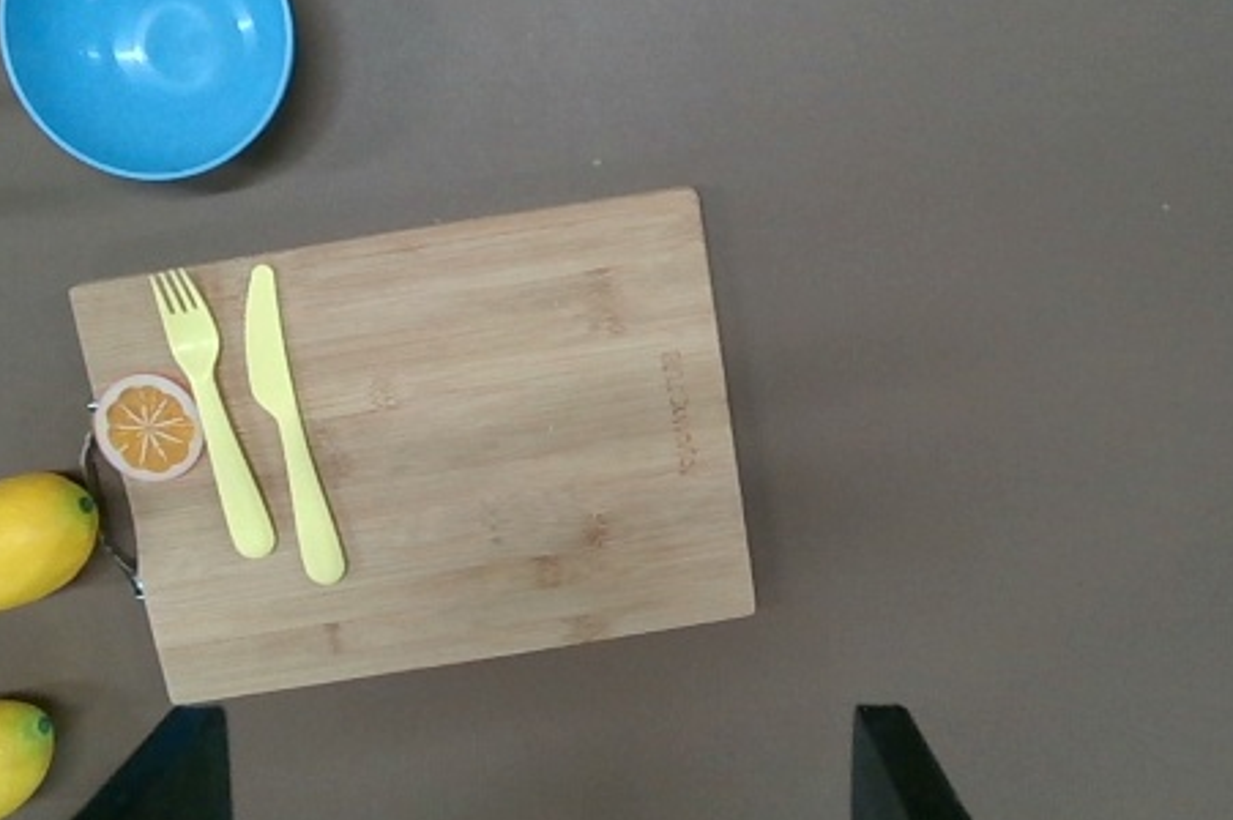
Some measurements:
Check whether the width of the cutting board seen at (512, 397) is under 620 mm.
yes
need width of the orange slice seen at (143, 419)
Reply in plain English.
The width of the orange slice seen at (143, 419) is 56 mm.
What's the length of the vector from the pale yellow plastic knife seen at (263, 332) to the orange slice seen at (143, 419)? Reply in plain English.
The pale yellow plastic knife seen at (263, 332) and the orange slice seen at (143, 419) are 79 mm apart.
